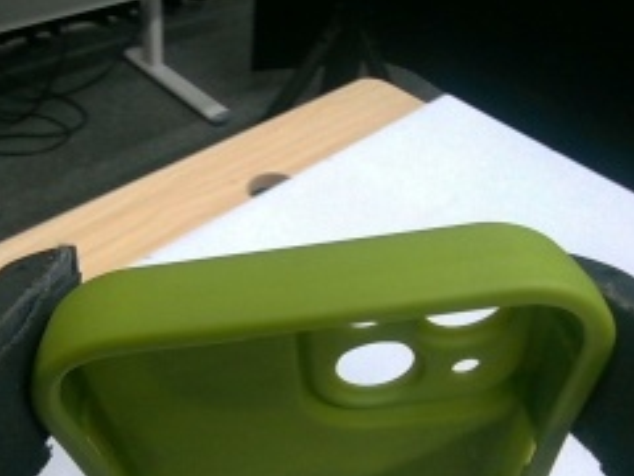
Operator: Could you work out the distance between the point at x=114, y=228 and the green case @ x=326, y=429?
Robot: Roughly 398 mm.
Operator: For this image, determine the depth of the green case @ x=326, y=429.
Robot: Roughly 93 mm.
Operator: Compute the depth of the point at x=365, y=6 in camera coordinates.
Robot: Roughly 1653 mm.
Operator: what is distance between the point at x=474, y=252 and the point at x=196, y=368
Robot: Roughly 41 mm.
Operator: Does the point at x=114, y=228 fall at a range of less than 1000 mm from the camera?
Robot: Yes.
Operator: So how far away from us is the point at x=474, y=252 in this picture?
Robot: Roughly 75 mm.
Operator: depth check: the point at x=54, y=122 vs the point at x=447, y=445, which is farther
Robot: The point at x=54, y=122.
